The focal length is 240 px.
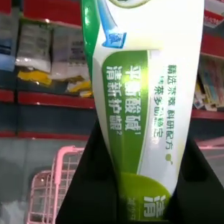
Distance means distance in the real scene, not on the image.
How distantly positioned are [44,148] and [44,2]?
0.909m

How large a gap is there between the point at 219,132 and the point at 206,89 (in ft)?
1.918

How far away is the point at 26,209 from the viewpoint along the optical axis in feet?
3.545

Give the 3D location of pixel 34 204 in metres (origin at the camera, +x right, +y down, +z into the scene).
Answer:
(-0.358, 0.430, 1.070)

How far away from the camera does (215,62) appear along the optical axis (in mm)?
994

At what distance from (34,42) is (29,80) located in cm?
11.6

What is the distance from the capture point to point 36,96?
0.735 m

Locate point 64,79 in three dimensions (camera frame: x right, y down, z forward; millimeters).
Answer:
(-149, -98, 738)

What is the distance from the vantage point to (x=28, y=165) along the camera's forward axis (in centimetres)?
112.1

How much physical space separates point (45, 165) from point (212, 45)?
0.944 meters

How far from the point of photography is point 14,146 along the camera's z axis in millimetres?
1116

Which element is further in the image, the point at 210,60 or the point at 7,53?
the point at 210,60

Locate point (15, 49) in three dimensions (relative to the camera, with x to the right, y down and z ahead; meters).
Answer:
(-0.283, -0.180, 0.697)

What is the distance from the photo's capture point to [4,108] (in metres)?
1.048

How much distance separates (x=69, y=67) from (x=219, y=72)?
0.648 m

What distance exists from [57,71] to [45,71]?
37 mm

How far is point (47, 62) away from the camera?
2.380ft

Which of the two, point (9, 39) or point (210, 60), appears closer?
point (9, 39)

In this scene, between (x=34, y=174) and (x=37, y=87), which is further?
(x=34, y=174)

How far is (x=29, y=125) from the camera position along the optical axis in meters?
1.073

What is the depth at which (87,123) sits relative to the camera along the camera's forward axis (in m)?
1.159
